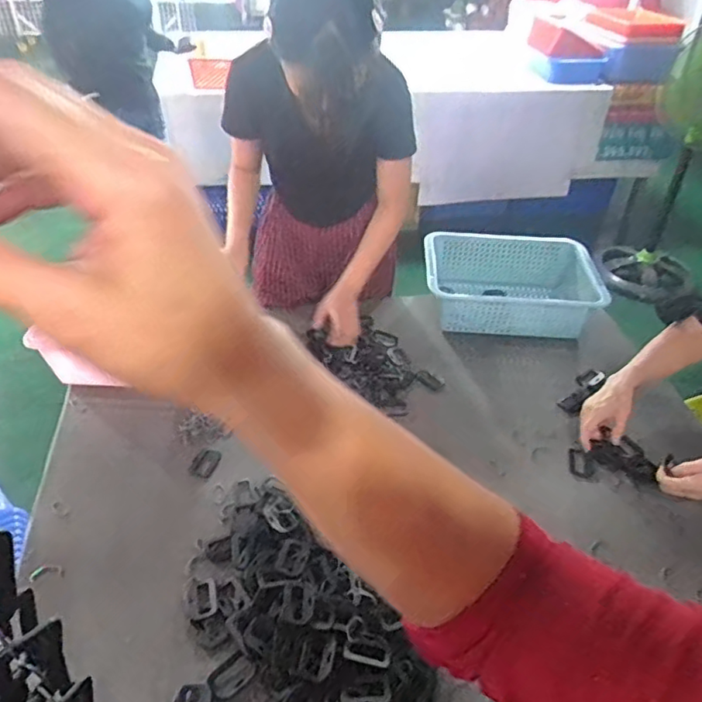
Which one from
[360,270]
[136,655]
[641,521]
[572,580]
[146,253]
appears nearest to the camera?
[146,253]

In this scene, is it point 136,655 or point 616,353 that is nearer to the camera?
point 136,655

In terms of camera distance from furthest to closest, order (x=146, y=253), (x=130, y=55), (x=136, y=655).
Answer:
(x=130, y=55), (x=136, y=655), (x=146, y=253)

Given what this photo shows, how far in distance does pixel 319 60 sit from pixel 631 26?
1.981 metres

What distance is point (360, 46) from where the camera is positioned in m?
0.867

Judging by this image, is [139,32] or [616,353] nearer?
[616,353]

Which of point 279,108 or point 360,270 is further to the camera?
point 360,270

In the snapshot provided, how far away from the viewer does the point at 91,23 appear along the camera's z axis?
1810 millimetres

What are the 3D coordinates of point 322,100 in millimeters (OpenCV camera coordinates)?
(-43, -380, 897)

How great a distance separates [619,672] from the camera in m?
0.275

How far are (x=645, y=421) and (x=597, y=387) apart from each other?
13.2cm

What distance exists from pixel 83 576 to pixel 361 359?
631 millimetres

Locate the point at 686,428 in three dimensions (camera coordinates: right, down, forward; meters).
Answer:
(0.620, 0.144, 1.093)

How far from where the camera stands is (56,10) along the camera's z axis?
5.902ft

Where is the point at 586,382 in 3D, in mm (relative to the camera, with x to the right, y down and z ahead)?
(480, 64, 1207)

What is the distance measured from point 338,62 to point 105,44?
1338mm

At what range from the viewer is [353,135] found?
1.053 meters

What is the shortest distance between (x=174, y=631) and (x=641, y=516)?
759 millimetres

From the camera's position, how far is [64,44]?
1.866 meters

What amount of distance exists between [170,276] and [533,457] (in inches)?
38.82

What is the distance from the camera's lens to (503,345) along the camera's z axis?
1288 mm

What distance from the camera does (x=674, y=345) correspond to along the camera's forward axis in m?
1.153

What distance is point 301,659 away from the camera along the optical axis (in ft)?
2.481
